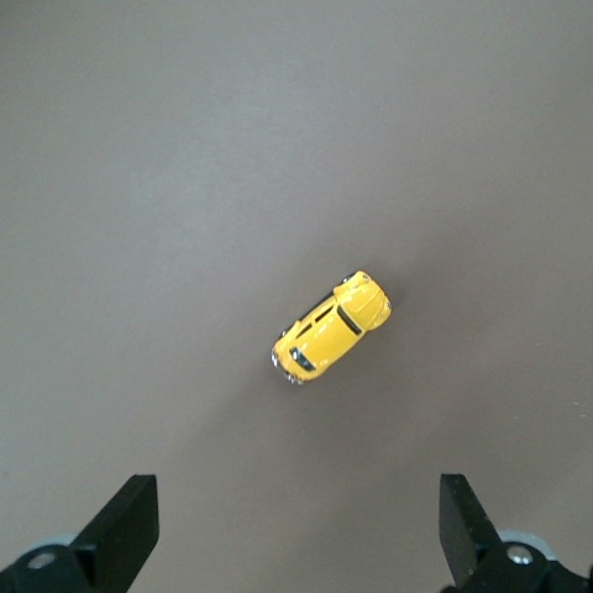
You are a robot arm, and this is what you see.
Only counting the approach direction, the yellow beetle car is forward of the fingertip plane by 23.4 centimeters.
Measured against the claw, the yellow beetle car lies right.
Aiming the end effector at the yellow beetle car requires, in the camera image, a move up.
